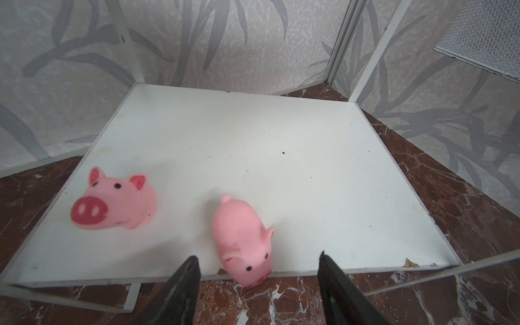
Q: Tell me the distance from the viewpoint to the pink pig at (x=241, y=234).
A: 4.0in
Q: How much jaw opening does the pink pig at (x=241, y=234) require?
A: 1.3in
